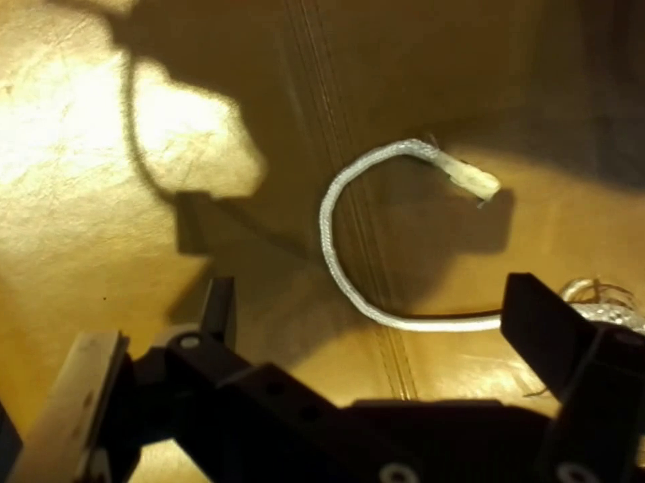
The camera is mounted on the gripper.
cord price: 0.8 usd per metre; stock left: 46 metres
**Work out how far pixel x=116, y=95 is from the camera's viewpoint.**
213 millimetres

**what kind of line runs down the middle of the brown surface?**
a stitched seam

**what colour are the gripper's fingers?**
black

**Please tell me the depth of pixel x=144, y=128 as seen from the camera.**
219 millimetres

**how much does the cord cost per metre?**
0.8 usd

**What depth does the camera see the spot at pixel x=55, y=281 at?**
237 millimetres

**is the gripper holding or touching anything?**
the cord passes right by the right-hand finger, but it's not clear whether the gripper is actually touching it.

